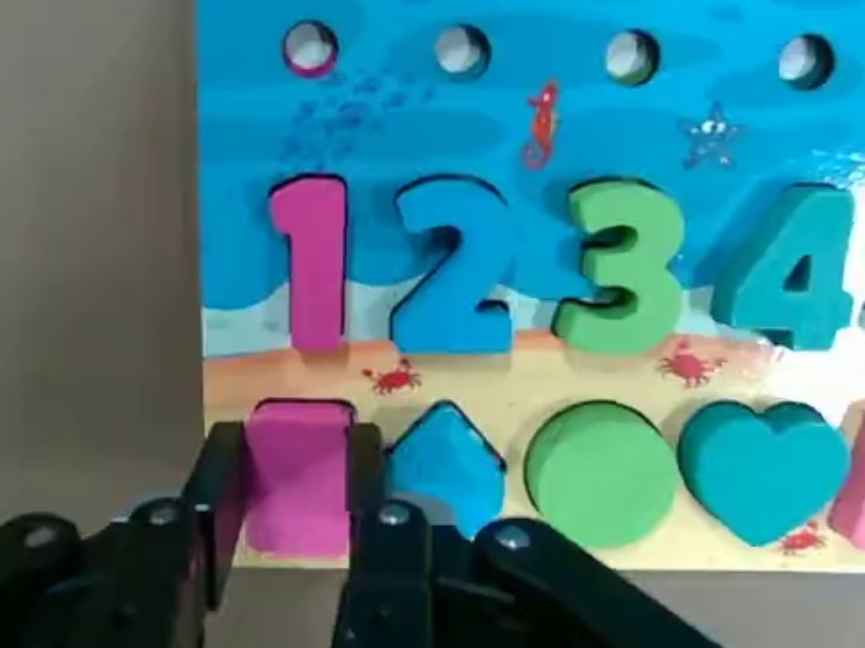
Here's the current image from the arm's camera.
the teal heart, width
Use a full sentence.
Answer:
Edge to edge, the teal heart spans 3.7 cm.
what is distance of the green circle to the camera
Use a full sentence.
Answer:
The green circle appears at a camera distance of 15.8 cm.
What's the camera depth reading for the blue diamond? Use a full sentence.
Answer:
The camera is separated from the blue diamond by 15.8 cm.
